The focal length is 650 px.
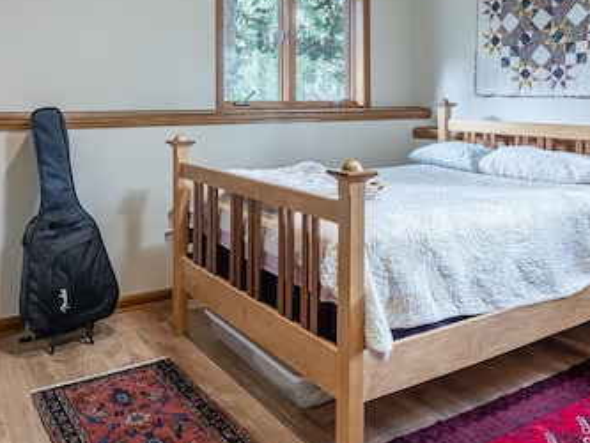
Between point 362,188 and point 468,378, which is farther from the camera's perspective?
point 468,378

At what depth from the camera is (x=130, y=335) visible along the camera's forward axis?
325 centimetres

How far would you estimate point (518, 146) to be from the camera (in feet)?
11.6

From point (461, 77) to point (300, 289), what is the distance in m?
2.47

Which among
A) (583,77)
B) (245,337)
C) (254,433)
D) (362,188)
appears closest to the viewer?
(362,188)

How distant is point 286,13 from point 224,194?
1.65 m

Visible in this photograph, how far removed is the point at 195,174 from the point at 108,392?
3.26 feet

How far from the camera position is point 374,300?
76.2 inches

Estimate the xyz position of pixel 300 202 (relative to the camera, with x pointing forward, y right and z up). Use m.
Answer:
(2.14, 0.02, 0.06)

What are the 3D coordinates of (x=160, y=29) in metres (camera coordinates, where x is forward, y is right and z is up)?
(3.55, -0.73, 1.05)

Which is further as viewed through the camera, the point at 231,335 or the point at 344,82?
the point at 344,82

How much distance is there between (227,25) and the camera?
3.83 metres

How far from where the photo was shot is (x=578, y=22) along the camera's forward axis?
3337mm

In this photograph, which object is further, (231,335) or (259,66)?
(259,66)

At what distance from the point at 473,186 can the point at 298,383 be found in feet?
4.05

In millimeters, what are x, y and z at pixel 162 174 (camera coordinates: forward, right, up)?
(3636, -726, 261)

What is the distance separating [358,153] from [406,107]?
22.0 inches

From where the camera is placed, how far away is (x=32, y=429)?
2359mm

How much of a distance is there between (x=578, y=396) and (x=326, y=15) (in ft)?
9.22

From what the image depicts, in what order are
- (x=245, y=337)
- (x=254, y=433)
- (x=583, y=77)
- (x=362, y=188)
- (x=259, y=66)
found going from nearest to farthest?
1. (x=362, y=188)
2. (x=254, y=433)
3. (x=245, y=337)
4. (x=583, y=77)
5. (x=259, y=66)

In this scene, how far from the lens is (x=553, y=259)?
2503mm

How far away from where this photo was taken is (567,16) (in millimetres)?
3388

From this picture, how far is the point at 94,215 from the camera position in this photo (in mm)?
3467
